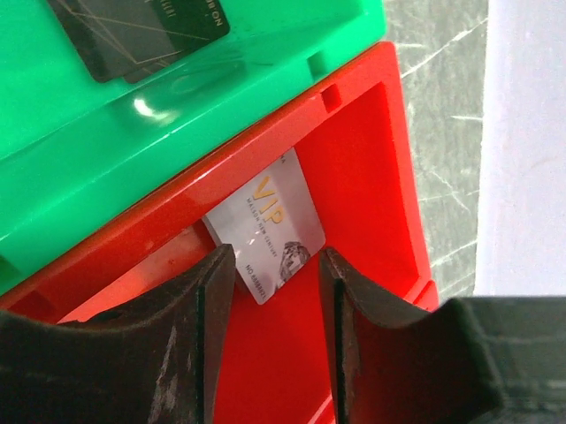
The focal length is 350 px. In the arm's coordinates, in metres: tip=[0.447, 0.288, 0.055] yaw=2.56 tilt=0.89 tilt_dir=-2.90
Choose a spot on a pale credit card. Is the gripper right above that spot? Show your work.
Pale credit card: pixel (270, 223)
Where the gripper would land: (247, 232)
Offset right in the picture ≈ 0.014 m
Offset up in the picture ≈ 0.002 m
Picture right, in the arm's axes = (cos(yaw), sin(yaw)) = (cos(2.56), sin(2.56)) = (-0.836, 0.549)
Picture up, in the arm's axes = (-sin(yaw), cos(yaw)) = (-0.549, -0.836)
Move = offset right × picture right + offset up × picture up = 0.014 × (-0.836, 0.549) + 0.002 × (-0.549, -0.836) = (-0.013, 0.006) m
New position = tip + move = (0.447, 0.288) + (-0.013, 0.006) = (0.434, 0.294) m
Distance to move = √((-0.013)² + 0.006²) = 0.014 m
Lined up (within 0.02 m)? 0.014 < 0.02, so yes
